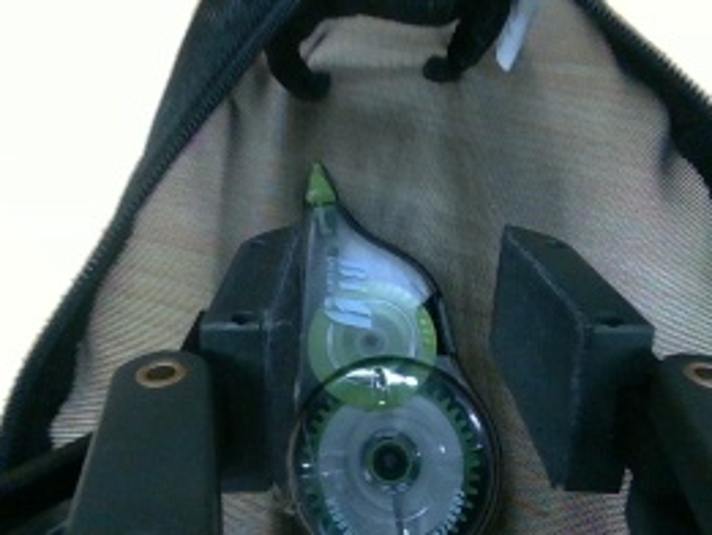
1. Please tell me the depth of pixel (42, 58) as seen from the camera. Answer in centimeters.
About 18.5 centimeters from the camera.
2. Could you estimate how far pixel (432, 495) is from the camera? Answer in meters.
I'd say 0.099 meters.
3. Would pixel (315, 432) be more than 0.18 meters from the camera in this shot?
no
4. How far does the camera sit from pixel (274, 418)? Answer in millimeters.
That's 81 millimeters.
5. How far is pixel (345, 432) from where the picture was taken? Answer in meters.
I'd say 0.100 meters.
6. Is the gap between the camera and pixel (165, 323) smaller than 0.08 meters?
no
